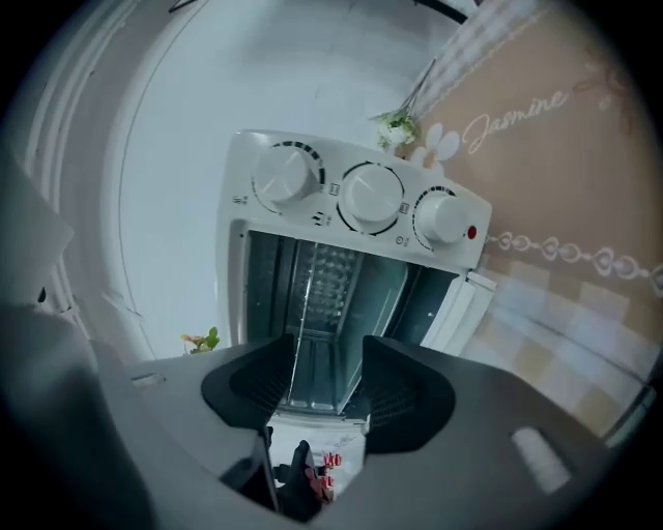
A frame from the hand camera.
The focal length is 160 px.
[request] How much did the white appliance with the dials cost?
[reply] The photo can't tell us what it cost.
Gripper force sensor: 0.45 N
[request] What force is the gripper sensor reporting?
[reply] 0.45 N
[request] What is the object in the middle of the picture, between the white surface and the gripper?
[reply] It's a small white toaster oven with three round knobs.
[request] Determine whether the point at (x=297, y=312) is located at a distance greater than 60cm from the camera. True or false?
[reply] False.
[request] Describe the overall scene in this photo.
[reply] A gripper with two black fingers is positioned in front of a white toaster oven that has three knobs and a red light. To the right is a beige and checked cloth printed with the word "Jasmine" and flowers, and a small sprig of white blooms and greenery lies nearby. The surface to the left is plain white.
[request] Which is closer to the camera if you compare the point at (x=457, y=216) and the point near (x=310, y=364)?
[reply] point at (x=457, y=216)
